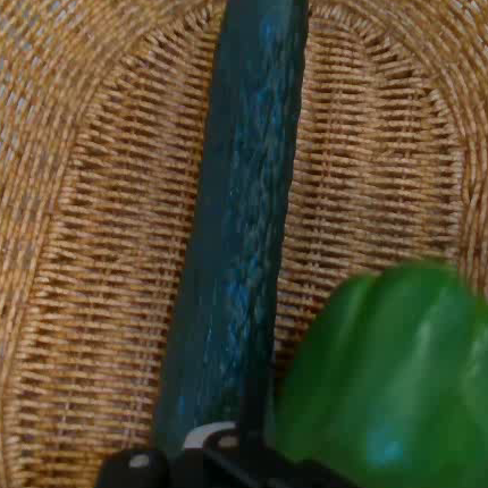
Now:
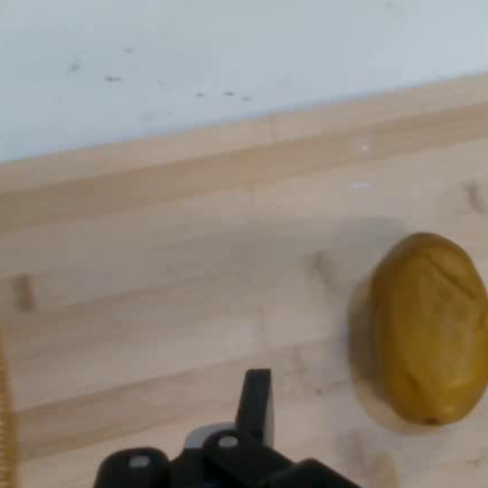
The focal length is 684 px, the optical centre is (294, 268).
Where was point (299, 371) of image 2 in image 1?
out of view
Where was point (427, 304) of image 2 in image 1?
out of view
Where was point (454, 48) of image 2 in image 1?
out of view
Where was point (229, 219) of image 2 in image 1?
out of view
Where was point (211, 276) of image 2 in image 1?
out of view
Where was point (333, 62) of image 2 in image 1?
out of view
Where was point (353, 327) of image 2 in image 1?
out of view
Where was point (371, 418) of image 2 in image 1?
out of view
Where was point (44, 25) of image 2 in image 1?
out of view
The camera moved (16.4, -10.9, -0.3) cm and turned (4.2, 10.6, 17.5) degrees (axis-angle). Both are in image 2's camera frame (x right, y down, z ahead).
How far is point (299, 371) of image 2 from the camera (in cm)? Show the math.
In image 1: out of view, so can't triangulate
Estimated depth ≈ 35.1 cm
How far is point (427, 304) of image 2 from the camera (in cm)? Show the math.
In image 1: out of view, so can't triangulate
Estimated depth ≈ 31.2 cm
